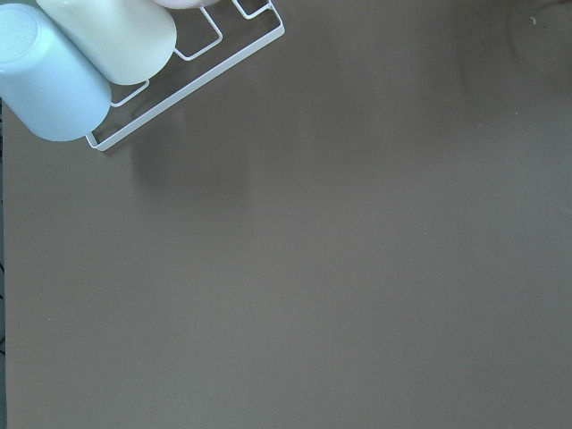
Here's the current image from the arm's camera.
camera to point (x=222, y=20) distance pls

Roughly 0.425 meters

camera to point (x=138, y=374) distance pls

Roughly 0.412 meters

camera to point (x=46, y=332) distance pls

Roughly 0.434 meters

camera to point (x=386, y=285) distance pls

Roughly 0.375 meters

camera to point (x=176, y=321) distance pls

Roughly 0.410 meters

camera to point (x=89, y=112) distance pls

Roughly 0.342 meters

